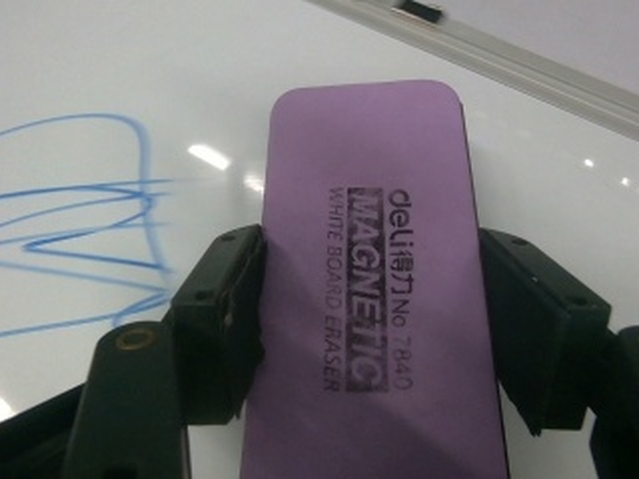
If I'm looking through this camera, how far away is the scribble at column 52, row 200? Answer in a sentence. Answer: From where the picture was taken, the scribble at column 52, row 200 is about 5in away.
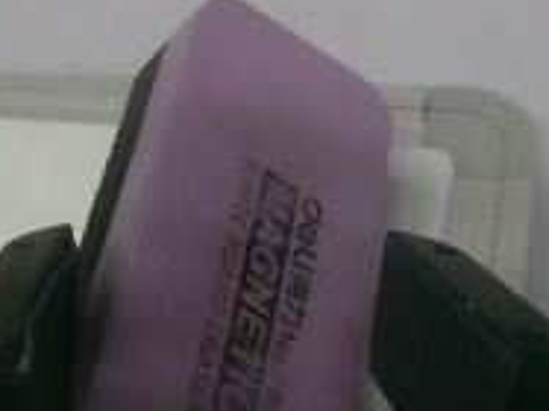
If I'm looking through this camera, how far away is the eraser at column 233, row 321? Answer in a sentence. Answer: From where the picture was taken, the eraser at column 233, row 321 is about 4in away.
